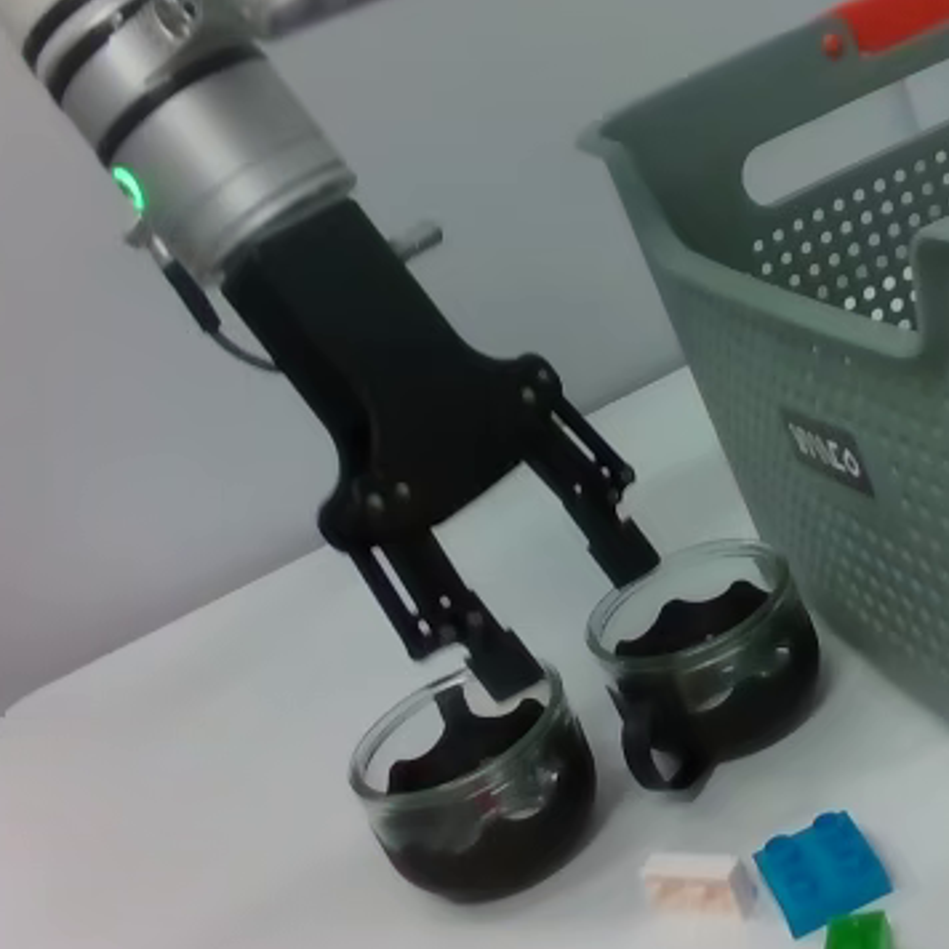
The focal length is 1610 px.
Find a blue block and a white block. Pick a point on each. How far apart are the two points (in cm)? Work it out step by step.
Blue block: at (822, 873), depth ≈ 47.4 cm
White block: at (683, 881), depth ≈ 48.8 cm
Gap across the image ≈ 4.1 cm
Depth gap = 48.8 − 47.4 = 1.4 cm
Straight-line distance = √(gap across the image² + depth gap²) = √(4.1² + 1.4²) = 4.3 cm
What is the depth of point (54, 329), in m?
0.826
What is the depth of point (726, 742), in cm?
54.3
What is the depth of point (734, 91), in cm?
64.9
